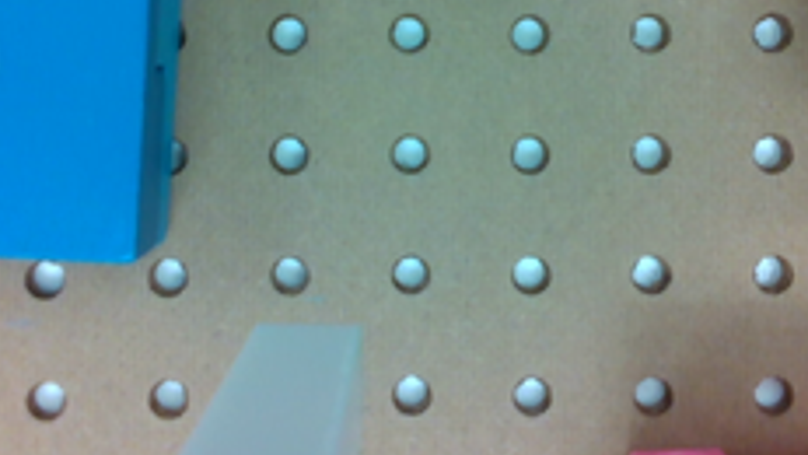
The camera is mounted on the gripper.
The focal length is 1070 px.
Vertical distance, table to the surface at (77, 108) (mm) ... 30
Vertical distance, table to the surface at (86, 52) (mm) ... 30
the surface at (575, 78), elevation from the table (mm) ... 0
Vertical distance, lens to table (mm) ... 225
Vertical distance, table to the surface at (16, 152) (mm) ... 30
